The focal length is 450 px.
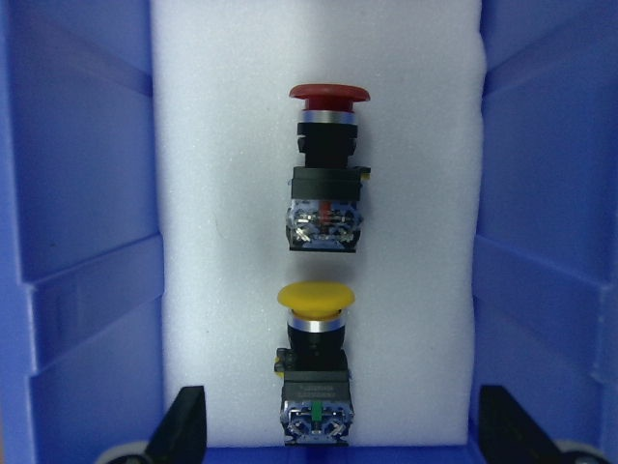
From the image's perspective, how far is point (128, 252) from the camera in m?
0.206

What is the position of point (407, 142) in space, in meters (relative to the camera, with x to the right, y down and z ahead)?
(0.050, -0.048, 0.234)

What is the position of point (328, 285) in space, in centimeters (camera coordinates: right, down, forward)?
(0.9, 2.7, 23.4)

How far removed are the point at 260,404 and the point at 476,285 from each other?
0.135 meters

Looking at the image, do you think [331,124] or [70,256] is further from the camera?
[331,124]

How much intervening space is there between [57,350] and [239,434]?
0.133 m

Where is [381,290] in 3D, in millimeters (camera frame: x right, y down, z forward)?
(38, 31, 244)

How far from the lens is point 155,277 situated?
0.771 ft

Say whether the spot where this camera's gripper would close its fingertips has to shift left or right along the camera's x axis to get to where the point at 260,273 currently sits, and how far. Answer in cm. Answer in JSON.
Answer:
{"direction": "left", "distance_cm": 4.0}

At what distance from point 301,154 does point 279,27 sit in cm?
6.5

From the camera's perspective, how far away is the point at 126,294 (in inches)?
8.03

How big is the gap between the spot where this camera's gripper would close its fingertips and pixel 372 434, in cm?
11.0

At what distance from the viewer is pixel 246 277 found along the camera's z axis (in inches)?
9.64

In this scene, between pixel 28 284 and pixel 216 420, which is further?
pixel 216 420

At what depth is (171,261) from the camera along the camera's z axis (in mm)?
245

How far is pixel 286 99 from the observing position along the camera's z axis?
23.3 centimetres

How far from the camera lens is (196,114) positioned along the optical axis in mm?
235

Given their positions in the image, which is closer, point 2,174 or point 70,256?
point 2,174

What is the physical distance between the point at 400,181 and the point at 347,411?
12.0 centimetres

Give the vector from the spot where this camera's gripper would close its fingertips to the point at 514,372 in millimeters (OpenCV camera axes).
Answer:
(77, 4, 37)

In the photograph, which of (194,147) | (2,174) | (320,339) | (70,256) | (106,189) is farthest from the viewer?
(194,147)

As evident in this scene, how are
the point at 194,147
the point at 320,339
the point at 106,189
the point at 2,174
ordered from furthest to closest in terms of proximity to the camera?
1. the point at 194,147
2. the point at 320,339
3. the point at 106,189
4. the point at 2,174

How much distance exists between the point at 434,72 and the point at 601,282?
137 mm

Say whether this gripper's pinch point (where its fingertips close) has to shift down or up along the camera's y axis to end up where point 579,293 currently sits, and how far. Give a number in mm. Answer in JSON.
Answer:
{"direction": "up", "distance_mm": 38}

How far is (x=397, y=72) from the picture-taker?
0.755 ft

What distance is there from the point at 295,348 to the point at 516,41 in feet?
0.567

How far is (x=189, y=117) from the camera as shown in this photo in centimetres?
23.5
